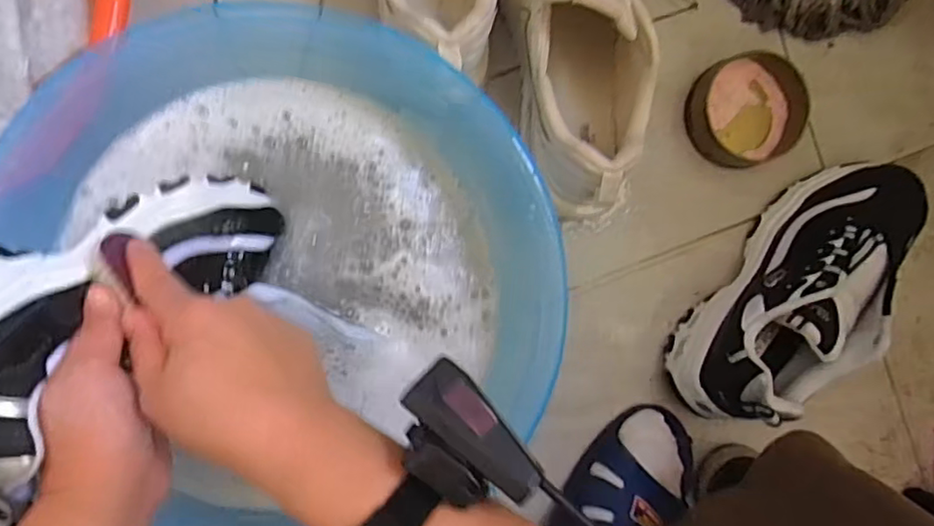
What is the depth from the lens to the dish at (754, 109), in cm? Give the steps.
Opposite edges: (683, 108), (809, 108)
True size across the view ~ 11.4 cm
Apparent size = 809 - 683 = 126 px
Focal length ~ 620 px
Depth = focal length * true size / apparent size = 620 * 11.4 / 126 = 56.1 cm
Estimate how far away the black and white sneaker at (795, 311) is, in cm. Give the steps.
Opposite edges: (903, 167), (711, 417)
True size across the view ~ 27.0 cm
Apparent size = sqrt((903 - 711)**2 + (417 - 167)**2) = 315 px
Depth = focal length * true size / apparent size = 620 * 27.0 / 315 = 53.1 cm
